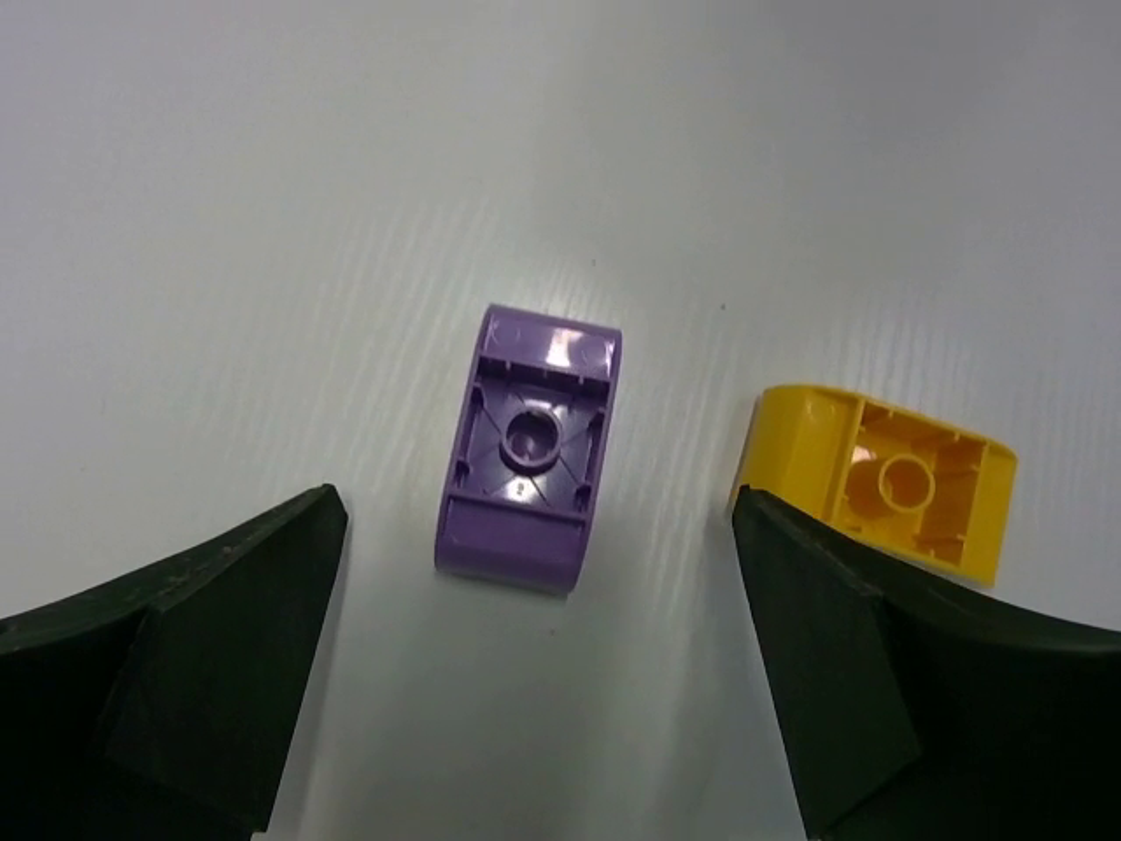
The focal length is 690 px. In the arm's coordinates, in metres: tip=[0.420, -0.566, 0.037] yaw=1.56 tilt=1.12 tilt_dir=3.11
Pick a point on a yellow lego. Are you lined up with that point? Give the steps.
Yellow lego: at (913, 486)
Going straight down, the gripper lands at: (536, 506)
Offset right in the picture: about 0.084 m
Offset up in the picture: about 0.004 m
Picture right, in the arm's axes = (cos(yaw), sin(yaw)) = (cos(1.56), sin(1.56)) = (0.011, 1.000)
Picture up, in the arm's axes = (-sin(yaw), cos(yaw)) = (-1.000, 0.011)
Move = offset right * picture right + offset up * picture up = 0.084 * (0.011, 1.000) + 0.004 * (-1.000, 0.011) = (-0.003, 0.084) m
Target = tip + move = (0.420, -0.566) + (-0.003, 0.084) = (0.417, -0.482) m
Distance to move = sqrt((-0.003)^2 + 0.084^2) = 0.084 m
Lined up (within 0.02 m)? 0.084 >= 0.02, so no
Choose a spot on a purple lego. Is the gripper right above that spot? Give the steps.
Purple lego: at (535, 419)
Going straight down, the gripper lands at: (536, 506)
Offset right in the picture: about 0.000 m
Offset up in the picture: about 0.018 m
Picture right, in the arm's axes = (cos(yaw), sin(yaw)) = (cos(1.56), sin(1.56)) = (0.011, 1.000)
Picture up, in the arm's axes = (-sin(yaw), cos(yaw)) = (-1.000, 0.011)
Move = offset right * picture right + offset up * picture up = 0.000 * (0.011, 1.000) + 0.018 * (-1.000, 0.011) = (-0.018, 0.000) m
Target = tip + move = (0.420, -0.566) + (-0.018, 0.000) = (0.402, -0.566) m
Distance to move = sqrt((-0.018)^2 + 0.000^2) = 0.018 m
Lined up (within 0.02 m)? 0.018 < 0.02, so yes
